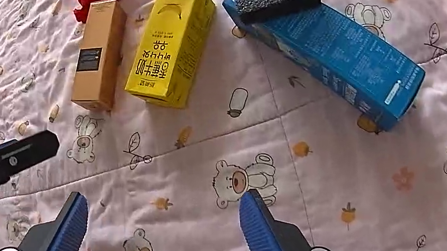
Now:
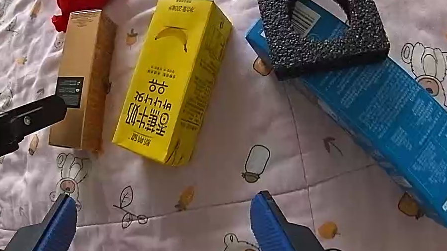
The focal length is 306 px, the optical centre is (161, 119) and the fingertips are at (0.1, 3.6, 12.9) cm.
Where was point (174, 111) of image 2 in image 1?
[172, 59]
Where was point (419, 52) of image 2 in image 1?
[360, 9]
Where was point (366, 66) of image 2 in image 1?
[307, 11]
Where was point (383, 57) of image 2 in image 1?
[318, 3]
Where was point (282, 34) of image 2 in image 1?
out of view
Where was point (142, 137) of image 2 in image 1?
[148, 81]
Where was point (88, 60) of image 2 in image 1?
[106, 35]
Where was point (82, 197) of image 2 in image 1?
[96, 149]
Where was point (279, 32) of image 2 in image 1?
out of view
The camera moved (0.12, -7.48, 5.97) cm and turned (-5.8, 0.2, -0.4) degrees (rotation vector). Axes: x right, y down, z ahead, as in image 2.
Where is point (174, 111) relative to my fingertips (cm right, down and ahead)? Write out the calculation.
In image 1: (172, 59)
Lens distortion: small
Corrected for the turn = (172, 59) rotated by (5.8, -0.2, 0.4) degrees = (172, 26)
Shift in y = 26 − 111 = -85 px
Pixels from centre = 26 − 119 = -93 px
Depth = (focal length × move down − pixels from centre × move ahead) / shift = (306 × (-7.48) − (-93) × 5.97) / (-85) = (-2288.88 − (-555.21)) / (-85) = -1733.67 / (-85) = 20.4 cm
Right of the camera = (x − centre x) × depth / focal length = (174 − 161) × 20.4 / 306 = 0.9 cm
Down from the camera = (y − centre y) × depth / focal length = (111 − 119) × 20.4 / 306 = -0.5 cm
From the fingertips = (right, down, depth) − fingertips = (0.9, -0.5, 20.4) − (0.1, 3.6, 12.9) = (0.8, -4.1, 7.5) cm
Is that point where the fingertips would close? no
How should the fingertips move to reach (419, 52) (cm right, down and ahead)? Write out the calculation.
In image 1: (360, 9)
Lens distortion: too large to triangulate
Estimated depth ≈ 15.4 cm
Right of the camera ≈ 18.2 cm
Down from the camera ≈ -4.7 cm
From the fingertips = (right, down, depth) − fingertips = (18.2, -4.7, 15.4) − (0.1, 3.6, 12.9) = (18.1, -8.3, 2.5) cm
Is that point where the fingertips would close? no
